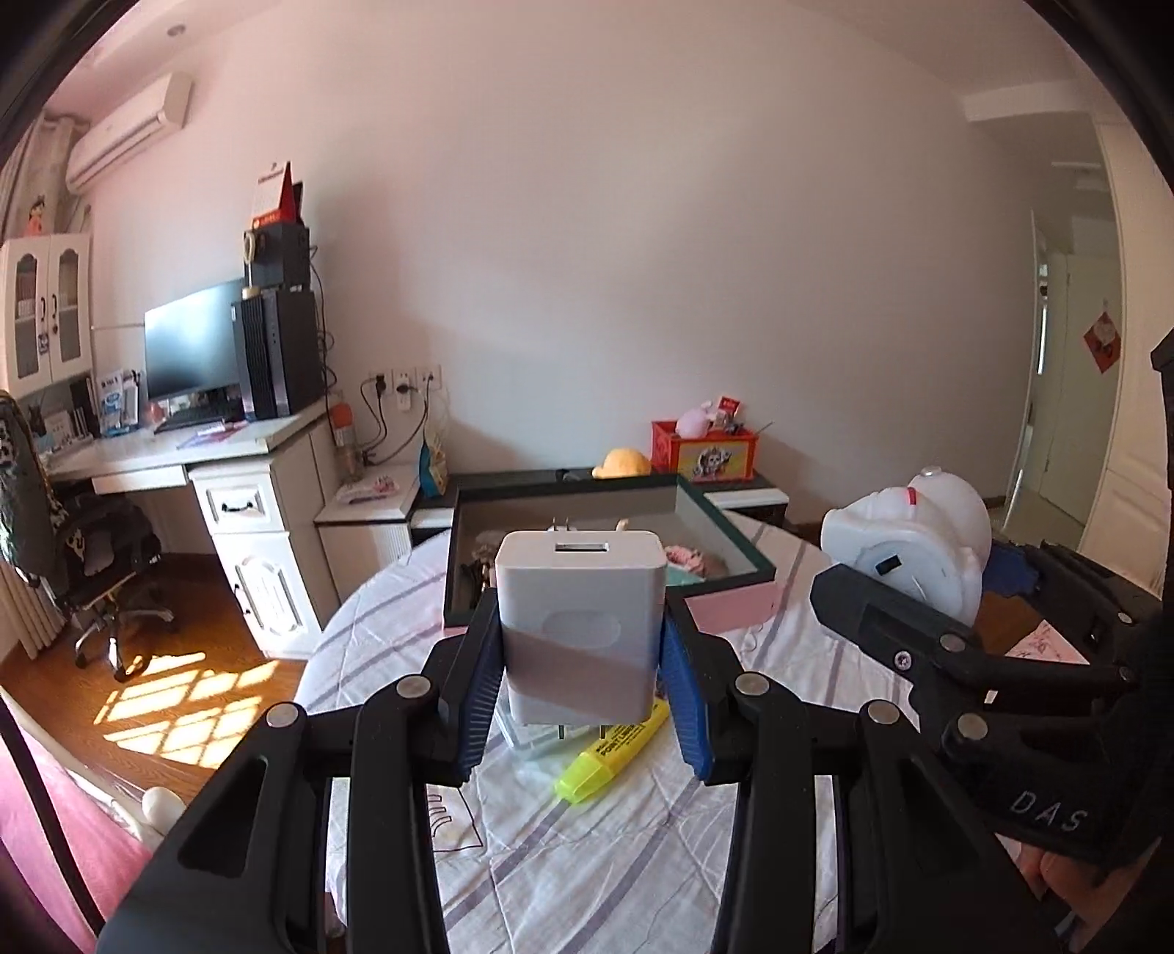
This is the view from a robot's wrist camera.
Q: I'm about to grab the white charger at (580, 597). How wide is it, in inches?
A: ~1.5 inches
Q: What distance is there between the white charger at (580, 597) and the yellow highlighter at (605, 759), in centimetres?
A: ~20.5 centimetres
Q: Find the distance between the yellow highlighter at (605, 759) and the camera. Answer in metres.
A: ~0.242 metres
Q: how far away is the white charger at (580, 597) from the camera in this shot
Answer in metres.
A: ~0.099 metres
